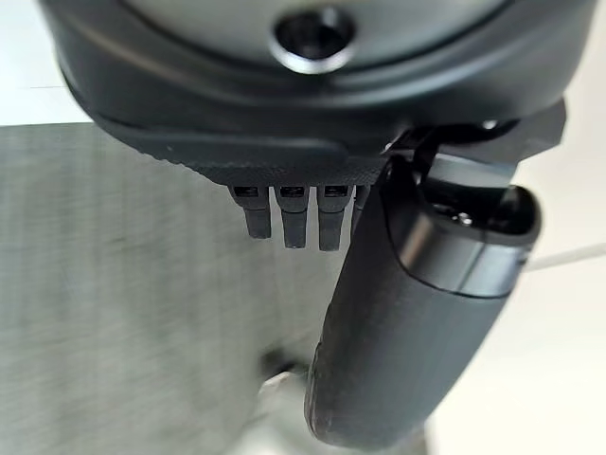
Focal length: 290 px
The distance between the lens and point <370, 390> is 8 centimeters.
The range from the camera to point <263, 330> is 55 centimeters.
In this image, the depth of point <172, 179> is roughly 57 centimeters.
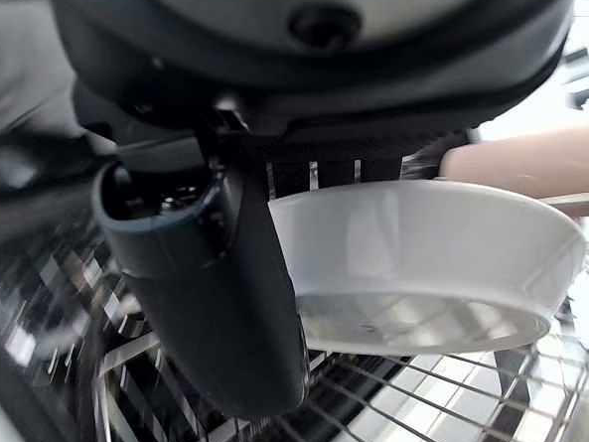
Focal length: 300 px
The distance between the lens and point <200, 72> is 5 centimeters.
The range from the camera to point <249, 417> is 8 centimeters.
In this image, the depth of point <286, 383> is roughly 8 centimeters.
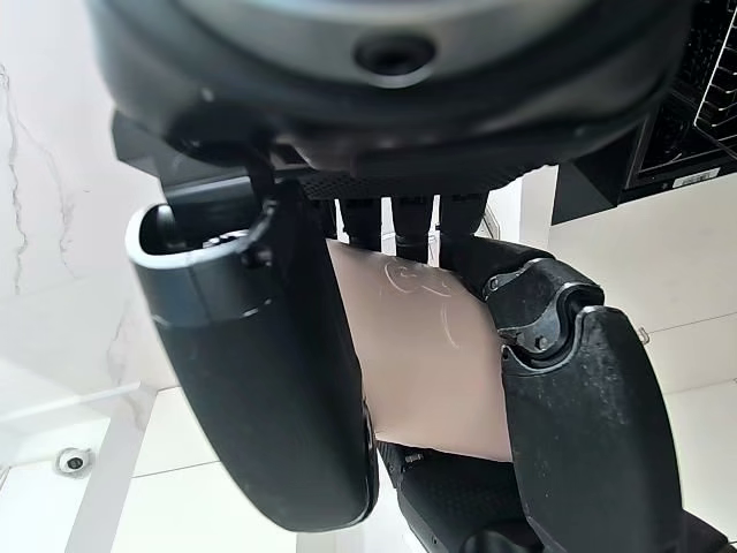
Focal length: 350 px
The distance between the lens and point <656, 439> is 8 centimeters.
The range from the camera to point <480, 497> is 13 centimeters.
In this image, the depth of point <317, 514> is roughly 8 centimeters.
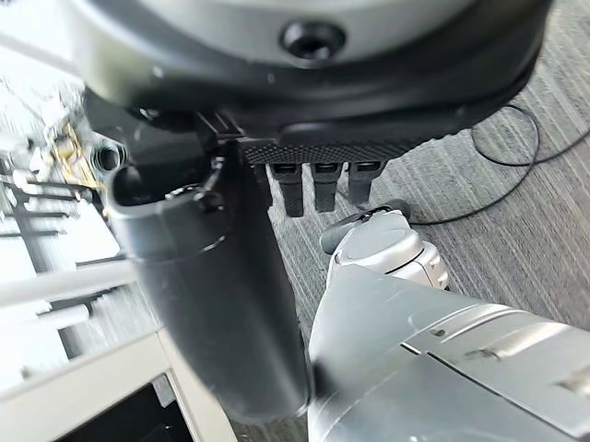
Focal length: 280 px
The distance between the lens and point <520, 413> is 7 centimeters.
The range from the camera to point <67, 329> is 101 centimeters.
In this image, the depth of point <397, 381> is roughly 10 centimeters.
